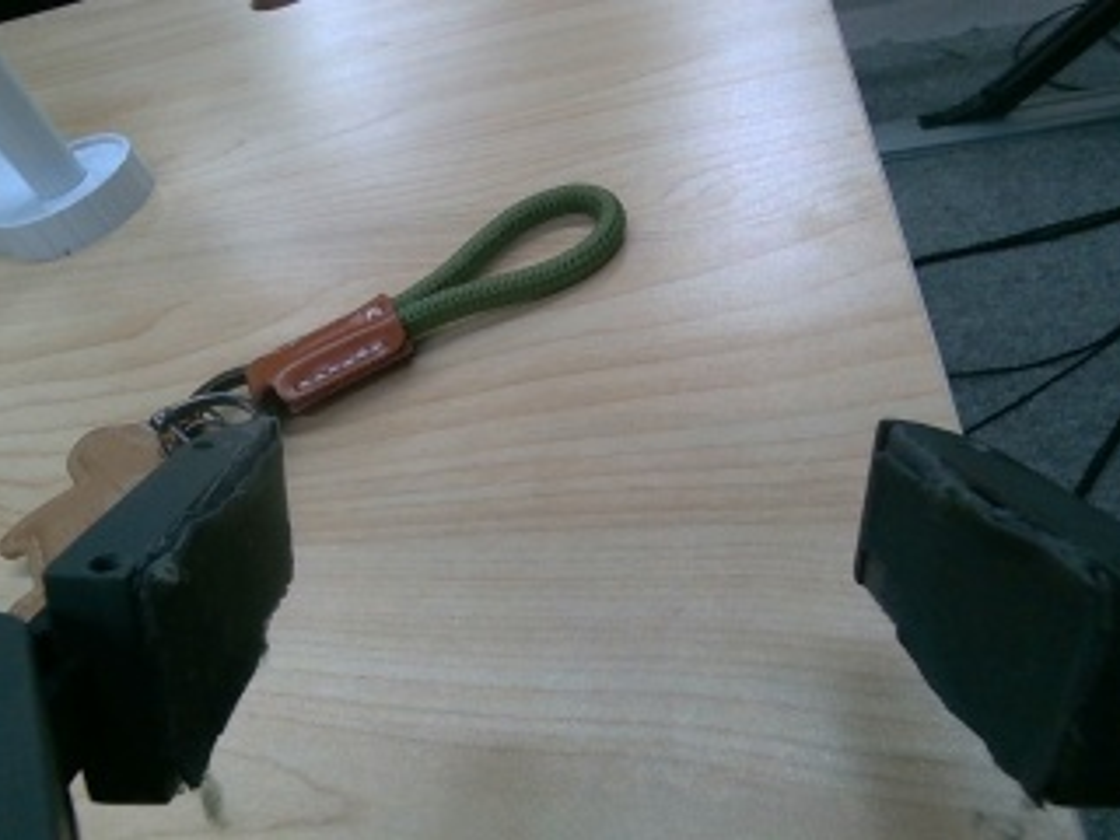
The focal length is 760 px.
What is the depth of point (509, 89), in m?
0.266
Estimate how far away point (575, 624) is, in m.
0.131
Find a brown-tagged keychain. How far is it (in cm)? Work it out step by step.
Pixel: (369, 341)
Edge pixels: (7, 555), (608, 190)
Size in pixels = √((608 − 7)² + (555 − 190)²) = 703 px
Physical size ≈ 16.7 cm
Distance from the camera = focal length × physical size ÷ size in pixels = 760 × 16.7 ÷ 703 = 18.1 cm
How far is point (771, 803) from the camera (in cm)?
10.6
